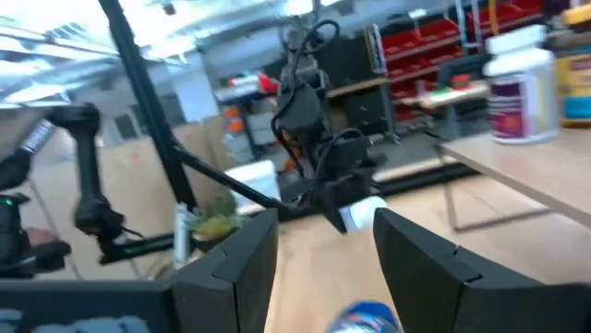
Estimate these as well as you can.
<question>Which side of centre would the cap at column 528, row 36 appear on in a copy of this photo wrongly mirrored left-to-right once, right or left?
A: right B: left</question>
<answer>B</answer>
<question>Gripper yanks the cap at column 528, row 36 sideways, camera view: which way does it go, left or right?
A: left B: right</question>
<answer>A</answer>
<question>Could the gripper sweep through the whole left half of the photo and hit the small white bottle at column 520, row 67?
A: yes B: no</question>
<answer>B</answer>
